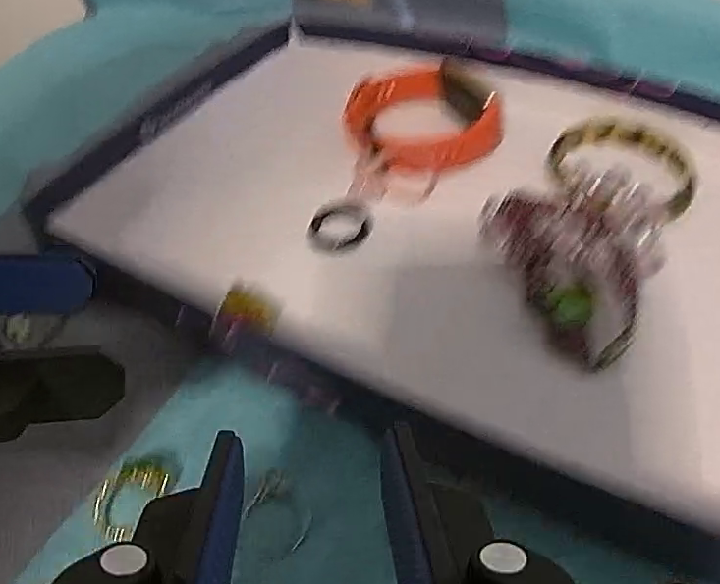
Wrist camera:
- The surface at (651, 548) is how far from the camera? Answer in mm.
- I'd say 118 millimetres.
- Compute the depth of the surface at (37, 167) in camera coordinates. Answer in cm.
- I'd estimate 29.2 centimetres.
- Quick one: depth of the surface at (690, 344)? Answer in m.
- Its depth is about 0.169 metres.
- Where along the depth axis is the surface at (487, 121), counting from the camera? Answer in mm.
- Roughly 228 millimetres from the viewpoint.
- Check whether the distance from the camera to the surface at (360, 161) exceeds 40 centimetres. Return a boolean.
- False
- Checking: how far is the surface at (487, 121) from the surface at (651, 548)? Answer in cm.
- Looks like 16.8 centimetres.
